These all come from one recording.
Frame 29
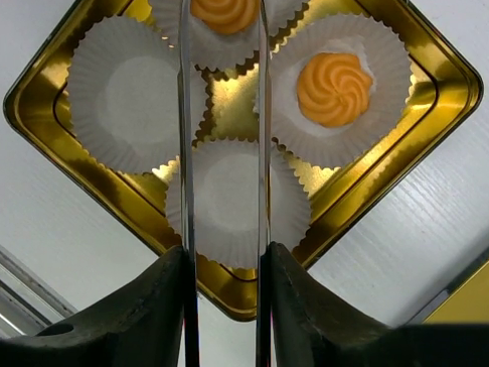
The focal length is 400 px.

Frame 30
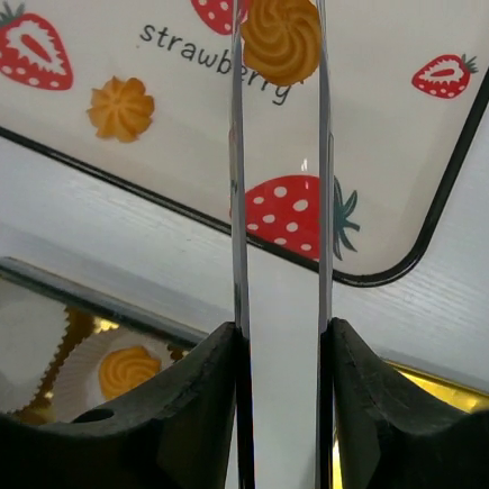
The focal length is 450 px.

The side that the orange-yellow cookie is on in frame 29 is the right.
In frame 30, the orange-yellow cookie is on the left.
